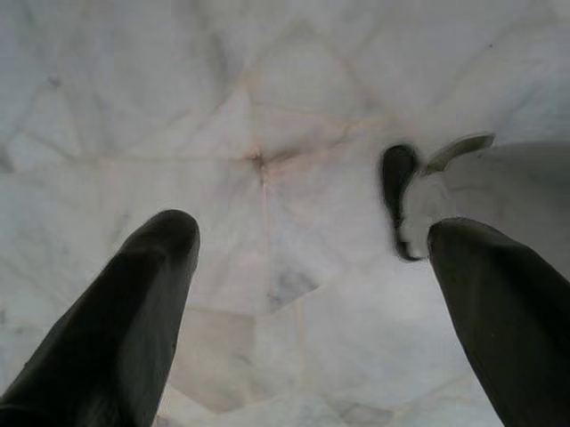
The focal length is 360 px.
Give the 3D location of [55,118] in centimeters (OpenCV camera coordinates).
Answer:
(-51.5, -20.9, 78.5)

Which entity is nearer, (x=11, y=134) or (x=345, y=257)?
(x=345, y=257)

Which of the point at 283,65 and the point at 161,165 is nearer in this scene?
the point at 283,65

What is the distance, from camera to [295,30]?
0.587 m

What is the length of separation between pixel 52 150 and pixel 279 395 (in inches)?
28.36

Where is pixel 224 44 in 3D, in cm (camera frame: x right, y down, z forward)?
(-11.3, -29.1, 61.6)

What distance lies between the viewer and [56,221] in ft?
2.695

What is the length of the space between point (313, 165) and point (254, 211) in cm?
13.8

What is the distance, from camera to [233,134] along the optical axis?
64.2cm

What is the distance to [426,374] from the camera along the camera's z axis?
64.8 cm

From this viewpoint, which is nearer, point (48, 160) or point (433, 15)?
point (433, 15)

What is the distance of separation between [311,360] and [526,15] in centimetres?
66.2

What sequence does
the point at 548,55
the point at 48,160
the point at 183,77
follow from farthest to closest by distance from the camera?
1. the point at 48,160
2. the point at 183,77
3. the point at 548,55

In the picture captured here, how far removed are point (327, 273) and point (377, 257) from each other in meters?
0.093

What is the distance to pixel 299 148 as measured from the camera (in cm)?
62.1

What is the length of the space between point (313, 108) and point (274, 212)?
0.191 metres

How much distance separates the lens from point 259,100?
0.621 m

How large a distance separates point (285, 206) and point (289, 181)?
4.7 cm

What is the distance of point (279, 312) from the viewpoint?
689mm

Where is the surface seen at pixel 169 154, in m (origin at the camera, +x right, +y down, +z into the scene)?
(-0.229, -0.113, 0.680)

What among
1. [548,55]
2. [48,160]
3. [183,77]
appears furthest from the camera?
[48,160]

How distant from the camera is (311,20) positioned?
57.9 cm

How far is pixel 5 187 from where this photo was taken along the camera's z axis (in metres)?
0.844
